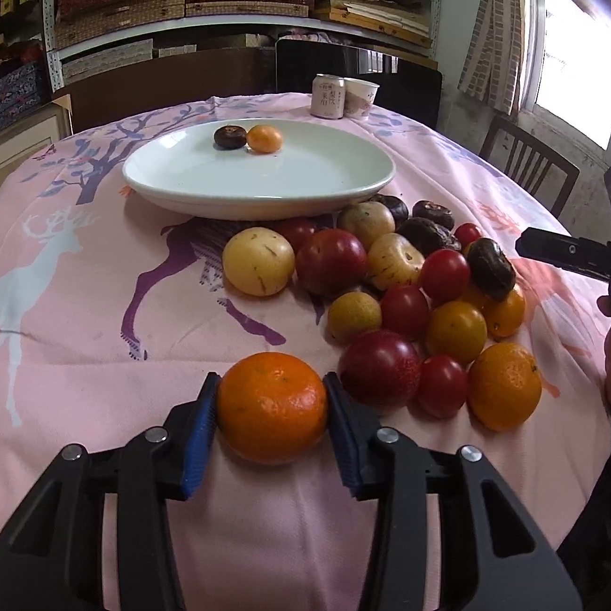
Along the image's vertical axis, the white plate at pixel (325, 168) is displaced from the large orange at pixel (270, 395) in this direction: up.
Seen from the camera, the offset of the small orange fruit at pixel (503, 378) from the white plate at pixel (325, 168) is 5.1 centimeters to the right, 17.8 centimeters down and 17.2 centimeters back.
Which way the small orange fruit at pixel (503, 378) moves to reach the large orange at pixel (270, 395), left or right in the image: left.
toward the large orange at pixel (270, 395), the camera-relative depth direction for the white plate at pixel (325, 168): closer
